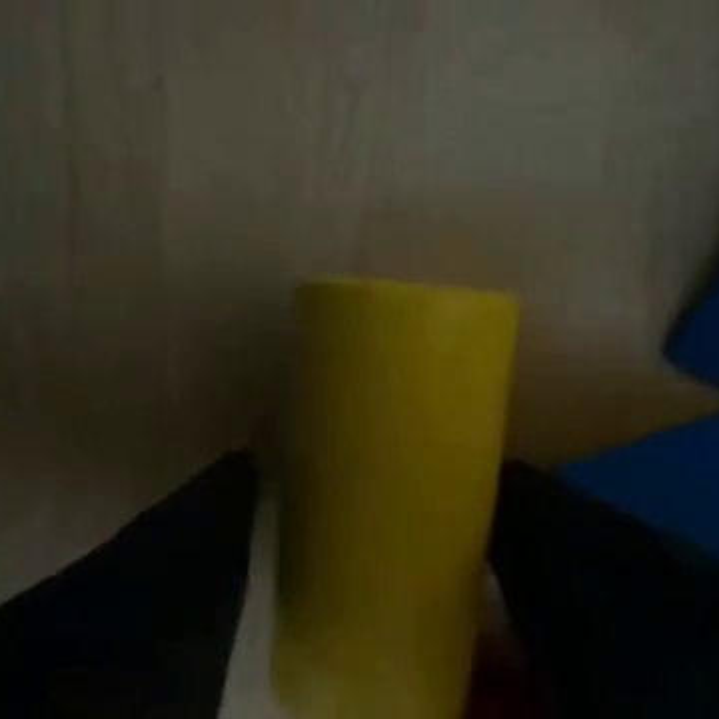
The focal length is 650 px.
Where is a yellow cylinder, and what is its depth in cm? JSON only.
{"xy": [406, 346], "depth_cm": 7.9}
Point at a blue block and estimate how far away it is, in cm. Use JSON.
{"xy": [704, 480], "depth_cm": 8.6}
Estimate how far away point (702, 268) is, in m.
0.089
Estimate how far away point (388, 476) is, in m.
0.082
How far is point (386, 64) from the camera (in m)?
0.092
